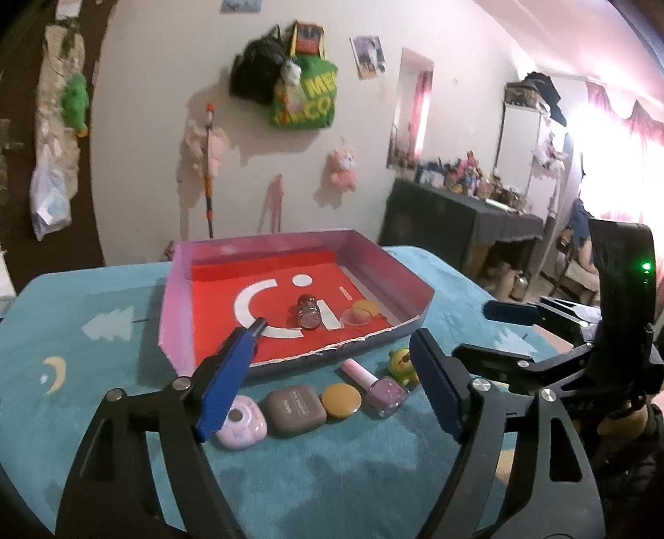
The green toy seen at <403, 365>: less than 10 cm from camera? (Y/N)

N

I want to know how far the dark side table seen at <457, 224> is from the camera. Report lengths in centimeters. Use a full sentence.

The depth of the dark side table seen at <457, 224> is 118.8 cm.

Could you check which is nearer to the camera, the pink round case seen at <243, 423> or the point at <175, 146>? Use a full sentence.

Comparing the pink round case seen at <243, 423> with the point at <175, 146>, the nearer to the camera is the pink round case seen at <243, 423>.

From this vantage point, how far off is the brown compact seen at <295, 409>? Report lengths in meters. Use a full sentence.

From the viewpoint of this photo, the brown compact seen at <295, 409> is 0.198 m away.

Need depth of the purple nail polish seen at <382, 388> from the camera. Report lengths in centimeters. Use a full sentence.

The estimated depth of the purple nail polish seen at <382, 388> from the camera is 22.8 cm.

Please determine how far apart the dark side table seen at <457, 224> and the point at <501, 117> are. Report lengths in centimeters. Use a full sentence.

From the dark side table seen at <457, 224> to the point at <501, 117> it is 166.1 cm.

